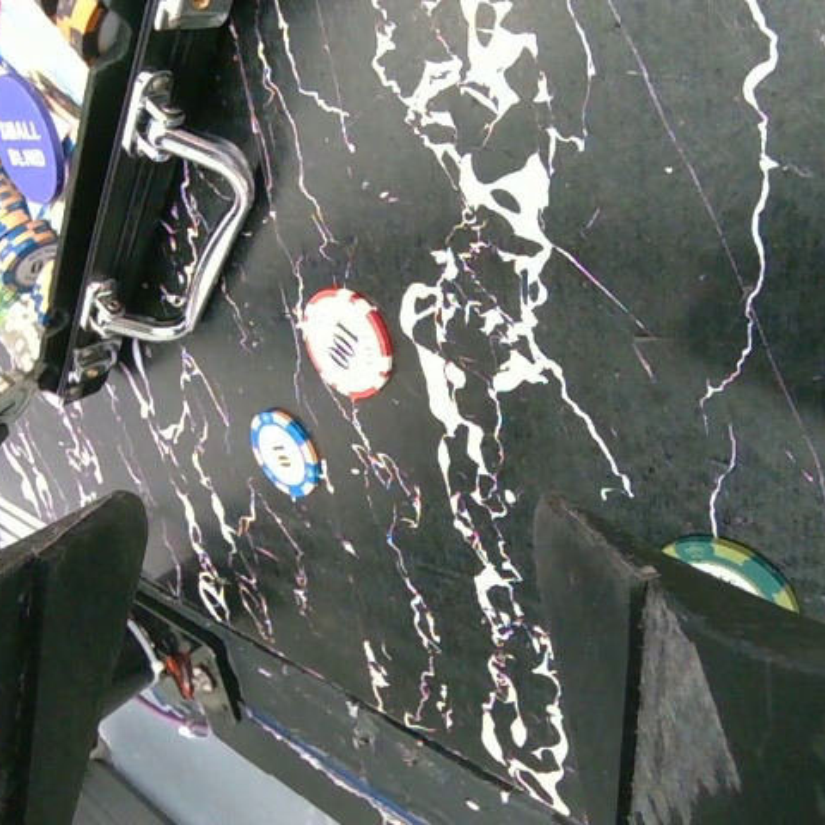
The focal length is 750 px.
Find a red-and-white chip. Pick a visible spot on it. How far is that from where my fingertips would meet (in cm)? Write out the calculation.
Where the fingertips would meet: pixel (334, 508), depth ~ 14.9 cm
Red-and-white chip: pixel (344, 334), depth ~ 26.0 cm
Ahead = object depth - fingertip depth = 26.0 - 14.9 = 11.1 cm
Right of the fingertips ~ -0.2 cm
Down from the fingertips ~ -4.7 cm
Straight-line distance = sqrt(ahead**2 + right**2 + down**2) = sqrt(11.1**2 + (-0.2)**2 + (-4.7)**2) = 12.1 cm
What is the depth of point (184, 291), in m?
0.321
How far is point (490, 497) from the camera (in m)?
0.248
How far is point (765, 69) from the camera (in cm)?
14.6
